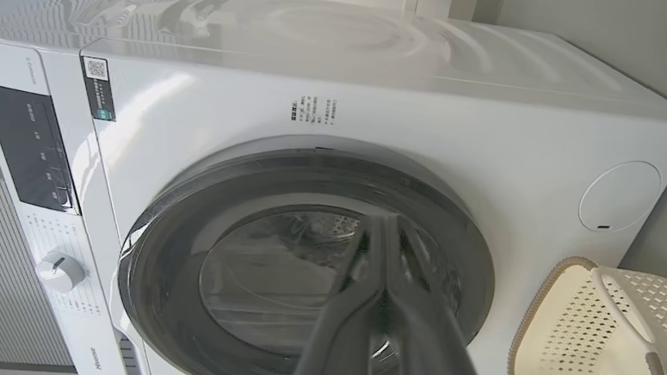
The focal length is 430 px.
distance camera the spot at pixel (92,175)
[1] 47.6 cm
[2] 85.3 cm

[1] 47.6 cm

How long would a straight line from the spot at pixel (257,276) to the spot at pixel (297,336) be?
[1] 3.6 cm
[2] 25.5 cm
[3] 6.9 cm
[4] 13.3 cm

[4] 13.3 cm

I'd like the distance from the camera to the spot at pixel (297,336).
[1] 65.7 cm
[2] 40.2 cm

[1] 65.7 cm

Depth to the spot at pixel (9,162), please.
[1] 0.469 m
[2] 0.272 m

[1] 0.469 m

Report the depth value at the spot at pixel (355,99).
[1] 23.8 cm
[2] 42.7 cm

[2] 42.7 cm

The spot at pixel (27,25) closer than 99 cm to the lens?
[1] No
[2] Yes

[2] Yes

